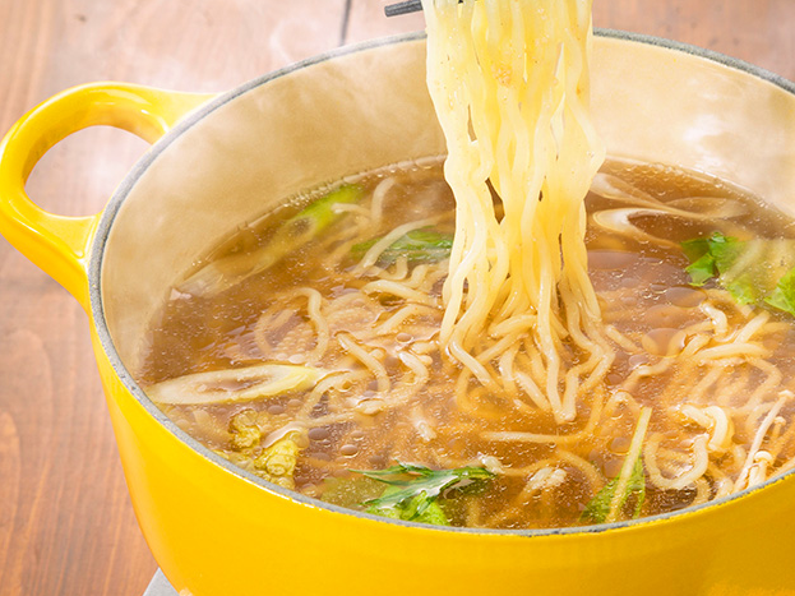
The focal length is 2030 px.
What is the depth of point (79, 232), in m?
0.532
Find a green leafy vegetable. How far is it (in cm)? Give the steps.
Location: (419, 490)
Edges: (363, 503), (494, 475)
Size in pixels = sqrt((494 - 363)^2 + (503 - 475)^2) = 134 px
True size ≈ 3.4 cm
Depth = focal length * true size / size in pixels = 2030 * 3.4 / 134 = 51.5 cm
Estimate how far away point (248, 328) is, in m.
0.579
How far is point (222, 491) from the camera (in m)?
0.467
